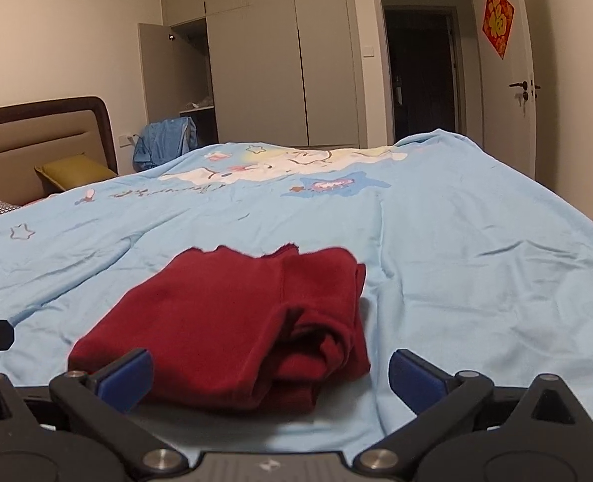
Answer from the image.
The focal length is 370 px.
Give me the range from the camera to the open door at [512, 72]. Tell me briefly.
Approximately 1.9 m.
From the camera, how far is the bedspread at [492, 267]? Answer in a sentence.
It's about 0.4 m away.
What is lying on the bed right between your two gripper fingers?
It is a folded dark red piece of cloth.
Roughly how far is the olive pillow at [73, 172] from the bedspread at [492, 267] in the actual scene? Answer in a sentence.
That's roughly 2.0 m.
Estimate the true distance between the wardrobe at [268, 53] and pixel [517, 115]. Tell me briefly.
About 2.0 m.
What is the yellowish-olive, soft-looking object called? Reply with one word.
Pillow
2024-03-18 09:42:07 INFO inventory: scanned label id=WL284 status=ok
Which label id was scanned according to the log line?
The scanned label id was WL284.
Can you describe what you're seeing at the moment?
I see a bedroom with a folded fabric item on a bed with a light blue cartoon-print cover, with a wardrobe and a doorway in the background.
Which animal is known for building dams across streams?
The beaver
